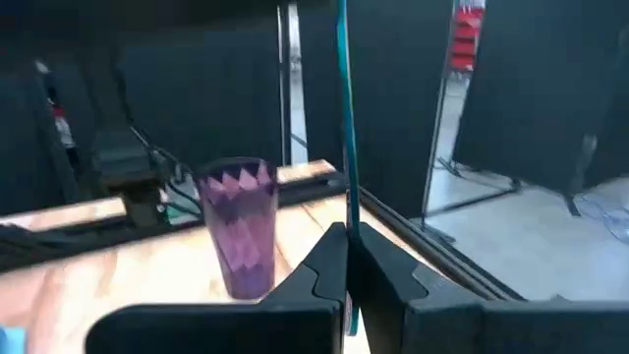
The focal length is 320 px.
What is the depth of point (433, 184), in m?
2.604
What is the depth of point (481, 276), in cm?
40.0
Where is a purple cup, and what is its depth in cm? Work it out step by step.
Pixel: (246, 221)
Edges: (209, 228), (274, 228)
Apparent span = 274 − 209 = 65 px
Real span ≈ 7.1 cm
Distance = focal length × real span ÷ apparent span = 320 × 7.1 ÷ 65 = 35.0 cm
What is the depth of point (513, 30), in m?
2.267
